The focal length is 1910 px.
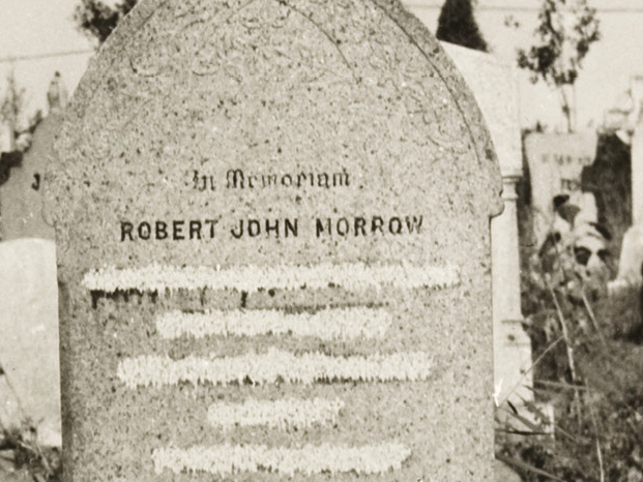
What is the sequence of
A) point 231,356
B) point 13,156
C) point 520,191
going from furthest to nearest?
point 520,191 → point 13,156 → point 231,356

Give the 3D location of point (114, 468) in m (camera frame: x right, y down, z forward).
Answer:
(-0.42, 0.46, 3.84)

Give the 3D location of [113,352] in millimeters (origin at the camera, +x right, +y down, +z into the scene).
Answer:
(-424, 226, 3864)

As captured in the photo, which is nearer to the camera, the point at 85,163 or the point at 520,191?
the point at 85,163

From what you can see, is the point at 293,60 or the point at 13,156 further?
the point at 13,156

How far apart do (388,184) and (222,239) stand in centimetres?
35

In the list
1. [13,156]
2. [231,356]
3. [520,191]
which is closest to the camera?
[231,356]

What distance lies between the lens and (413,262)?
385 centimetres

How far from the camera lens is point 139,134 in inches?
153

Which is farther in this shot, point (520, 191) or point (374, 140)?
point (520, 191)

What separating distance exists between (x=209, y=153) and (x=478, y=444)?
2.62 feet

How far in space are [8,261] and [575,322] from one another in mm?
3667

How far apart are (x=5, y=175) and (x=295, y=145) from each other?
9.91m

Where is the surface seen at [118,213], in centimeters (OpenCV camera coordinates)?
(-41, -6, 387)

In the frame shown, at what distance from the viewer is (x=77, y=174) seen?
12.8 feet

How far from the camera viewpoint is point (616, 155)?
903 inches

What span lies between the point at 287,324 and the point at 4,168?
32.8 feet

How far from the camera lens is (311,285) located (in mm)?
3853

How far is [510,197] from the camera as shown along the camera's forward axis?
9410mm

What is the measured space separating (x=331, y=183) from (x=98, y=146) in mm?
481

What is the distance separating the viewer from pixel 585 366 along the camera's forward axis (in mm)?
9491

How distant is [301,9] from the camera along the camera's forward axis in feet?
12.7

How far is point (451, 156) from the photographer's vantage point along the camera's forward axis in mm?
3861
